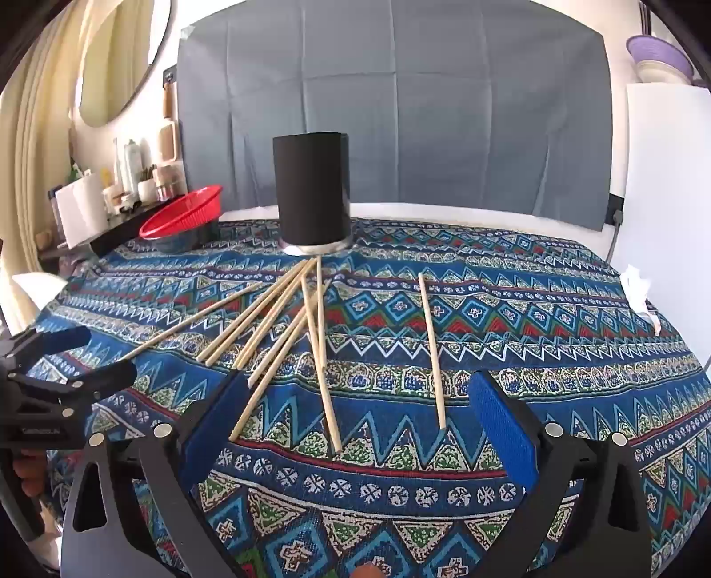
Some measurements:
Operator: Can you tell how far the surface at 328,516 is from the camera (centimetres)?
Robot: about 9.9 centimetres
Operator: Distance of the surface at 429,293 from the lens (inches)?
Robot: about 10.8 inches
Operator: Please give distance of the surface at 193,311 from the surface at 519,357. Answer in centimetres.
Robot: about 31.0 centimetres
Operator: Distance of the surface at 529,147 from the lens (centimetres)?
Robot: about 46.8 centimetres
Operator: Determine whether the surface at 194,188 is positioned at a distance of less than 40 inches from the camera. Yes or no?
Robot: yes
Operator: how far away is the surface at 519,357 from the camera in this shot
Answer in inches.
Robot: about 7.2 inches
